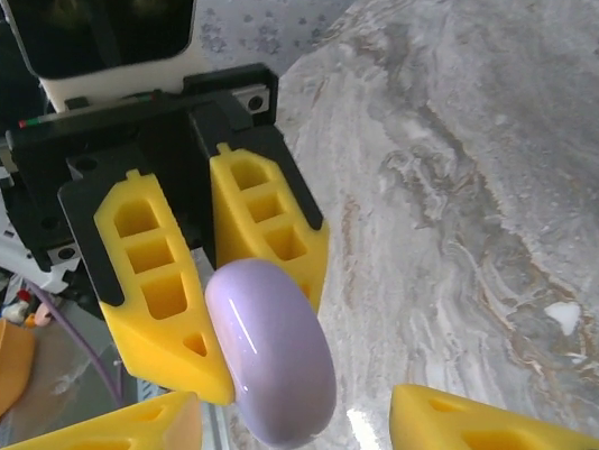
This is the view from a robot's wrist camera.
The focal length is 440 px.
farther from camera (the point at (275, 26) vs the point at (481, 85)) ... The point at (275, 26).
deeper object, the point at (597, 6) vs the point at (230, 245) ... The point at (597, 6).
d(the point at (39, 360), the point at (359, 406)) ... 65.6 cm.
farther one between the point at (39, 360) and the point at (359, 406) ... The point at (39, 360).
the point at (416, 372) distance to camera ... 31.8 cm.
